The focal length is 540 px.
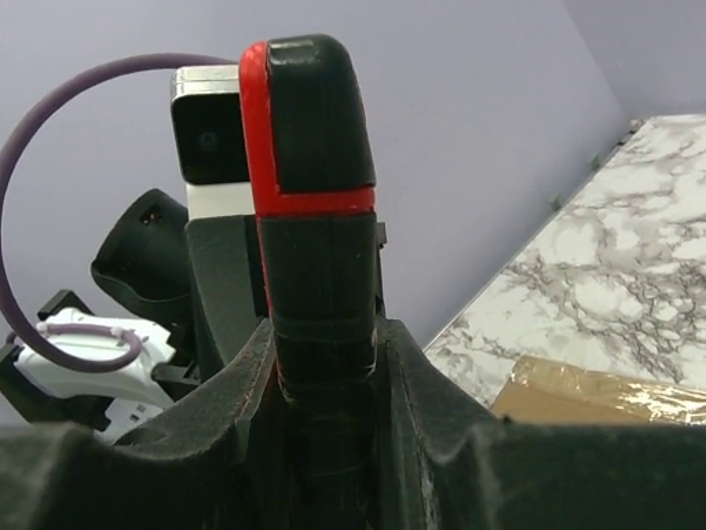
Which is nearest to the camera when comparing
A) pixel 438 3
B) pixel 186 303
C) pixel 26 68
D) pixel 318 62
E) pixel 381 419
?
pixel 318 62

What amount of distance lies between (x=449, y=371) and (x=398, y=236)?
75.6cm

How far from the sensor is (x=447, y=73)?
0.82 m

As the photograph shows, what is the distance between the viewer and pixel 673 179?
0.73 meters

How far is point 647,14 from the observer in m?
0.76

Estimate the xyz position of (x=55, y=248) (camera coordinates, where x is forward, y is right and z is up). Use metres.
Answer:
(0.690, -0.378, 0.021)

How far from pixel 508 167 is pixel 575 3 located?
0.28 metres

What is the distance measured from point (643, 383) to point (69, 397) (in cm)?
44.9

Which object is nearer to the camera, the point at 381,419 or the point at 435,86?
the point at 381,419

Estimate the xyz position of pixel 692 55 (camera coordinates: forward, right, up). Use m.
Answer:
(0.749, 0.486, 0.299)

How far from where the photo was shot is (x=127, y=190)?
27.66 inches

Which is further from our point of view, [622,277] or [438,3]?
[438,3]

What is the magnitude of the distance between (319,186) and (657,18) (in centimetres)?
86.2

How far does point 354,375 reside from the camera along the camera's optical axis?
105mm

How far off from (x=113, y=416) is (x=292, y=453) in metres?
0.46

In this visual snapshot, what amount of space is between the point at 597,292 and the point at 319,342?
65.4 cm

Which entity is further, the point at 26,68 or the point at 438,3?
the point at 438,3

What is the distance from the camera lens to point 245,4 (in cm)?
71.7

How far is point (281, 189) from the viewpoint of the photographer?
0.09 meters

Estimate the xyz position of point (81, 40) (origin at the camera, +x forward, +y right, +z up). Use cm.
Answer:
(66.6, -33.5, 27.8)

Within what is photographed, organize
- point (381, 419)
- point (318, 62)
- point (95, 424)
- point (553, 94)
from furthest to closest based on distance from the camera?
point (553, 94) > point (95, 424) > point (381, 419) > point (318, 62)

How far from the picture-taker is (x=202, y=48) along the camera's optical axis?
0.71m

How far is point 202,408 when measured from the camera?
0.09 m
